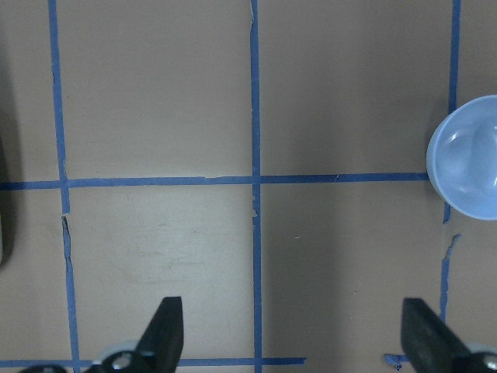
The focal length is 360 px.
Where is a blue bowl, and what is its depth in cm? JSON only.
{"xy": [461, 155], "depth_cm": 44.1}
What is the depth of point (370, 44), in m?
0.433
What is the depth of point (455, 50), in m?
0.433
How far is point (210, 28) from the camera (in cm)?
43.3
